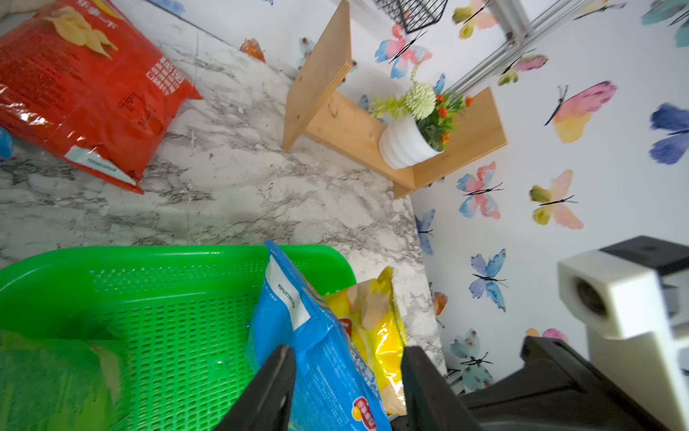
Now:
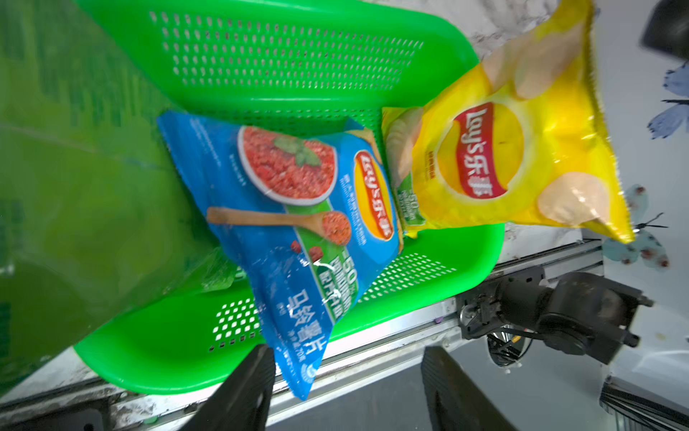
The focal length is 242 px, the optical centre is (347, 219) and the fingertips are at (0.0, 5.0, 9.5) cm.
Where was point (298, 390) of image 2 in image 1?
out of view
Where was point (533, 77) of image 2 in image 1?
[369, 316]
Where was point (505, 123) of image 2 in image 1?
[357, 340]
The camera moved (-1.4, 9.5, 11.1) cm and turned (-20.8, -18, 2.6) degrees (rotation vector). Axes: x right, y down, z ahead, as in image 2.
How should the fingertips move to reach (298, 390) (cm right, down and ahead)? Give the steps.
Same point in image 1: out of view, so can't triangulate
Depth ≈ 12.5 cm
Right of the camera ≈ -2.6 cm
Down from the camera ≈ 8.3 cm
Offset = (right, down, depth) - fingertips = (-2.6, 8.3, 12.5) - (0.0, 5.0, 9.5) = (-2.6, 3.3, 3.0) cm
Between the fingers? no
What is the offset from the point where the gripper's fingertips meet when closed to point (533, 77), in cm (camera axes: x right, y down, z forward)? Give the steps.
Same point in image 1: (369, 316)
Lens distortion: small, but non-square pixels can throw off triangulation
Depth ≈ 17.4 cm
Right of the camera ≈ 13.4 cm
Down from the camera ≈ -9.6 cm
Offset = (right, down, depth) - fingertips = (13.4, -9.6, 17.4) - (0.0, 5.0, 9.5) = (13.4, -14.6, 7.9) cm
Between the fingers? no
